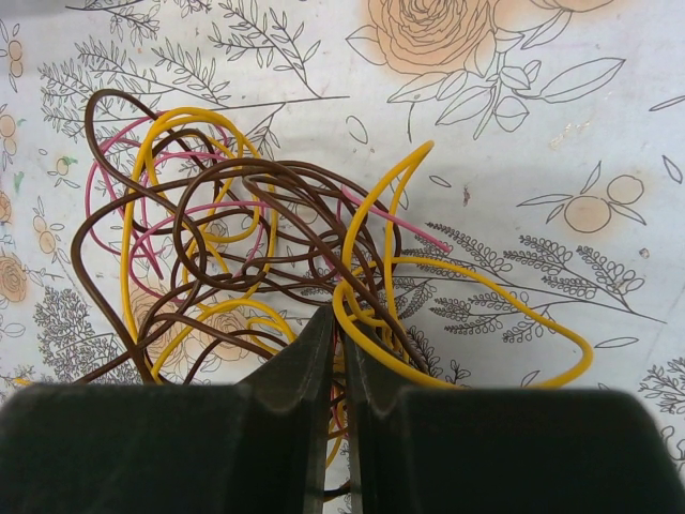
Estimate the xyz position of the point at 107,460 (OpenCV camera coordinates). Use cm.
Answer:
(-1.7, 1.5, 3.0)

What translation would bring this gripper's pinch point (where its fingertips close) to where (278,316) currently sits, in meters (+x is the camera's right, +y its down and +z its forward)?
(-0.023, 0.002, 0.011)

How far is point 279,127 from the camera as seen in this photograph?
150 millimetres

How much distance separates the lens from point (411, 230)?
5.24 inches

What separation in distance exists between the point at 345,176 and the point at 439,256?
0.042m

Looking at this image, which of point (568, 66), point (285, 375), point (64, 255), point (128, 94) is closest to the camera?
point (285, 375)

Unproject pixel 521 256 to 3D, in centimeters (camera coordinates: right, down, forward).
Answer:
(5.4, -0.2, 12.7)

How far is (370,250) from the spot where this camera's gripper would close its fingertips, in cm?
2.7

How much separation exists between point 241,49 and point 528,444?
0.158 metres

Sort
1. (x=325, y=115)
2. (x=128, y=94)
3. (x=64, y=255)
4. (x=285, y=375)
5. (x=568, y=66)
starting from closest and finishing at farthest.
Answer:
(x=285, y=375)
(x=568, y=66)
(x=325, y=115)
(x=128, y=94)
(x=64, y=255)

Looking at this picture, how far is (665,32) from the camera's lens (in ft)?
0.344

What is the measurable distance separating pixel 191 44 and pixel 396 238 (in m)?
0.108

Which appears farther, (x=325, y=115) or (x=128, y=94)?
(x=128, y=94)

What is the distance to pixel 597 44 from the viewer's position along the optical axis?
11.0cm

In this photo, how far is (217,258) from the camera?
0.168m

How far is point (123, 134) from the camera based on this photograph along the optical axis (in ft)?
0.589

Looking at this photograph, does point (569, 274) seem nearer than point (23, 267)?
Yes

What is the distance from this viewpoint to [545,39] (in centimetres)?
11.5

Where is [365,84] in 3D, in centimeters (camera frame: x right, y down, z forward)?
(0.7, -5.8, 13.6)

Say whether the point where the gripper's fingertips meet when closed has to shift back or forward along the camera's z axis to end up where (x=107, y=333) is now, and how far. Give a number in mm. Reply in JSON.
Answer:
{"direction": "forward", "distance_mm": 58}

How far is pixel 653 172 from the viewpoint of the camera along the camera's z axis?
11.1 cm

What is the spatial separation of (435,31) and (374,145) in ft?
0.123

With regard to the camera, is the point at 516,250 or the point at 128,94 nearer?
the point at 516,250

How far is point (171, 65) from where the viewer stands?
16.4 centimetres

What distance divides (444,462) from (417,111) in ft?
0.384

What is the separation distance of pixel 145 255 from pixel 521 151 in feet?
0.518

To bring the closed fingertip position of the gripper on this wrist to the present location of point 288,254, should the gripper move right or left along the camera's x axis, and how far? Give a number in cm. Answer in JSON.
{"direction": "left", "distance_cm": 1.9}
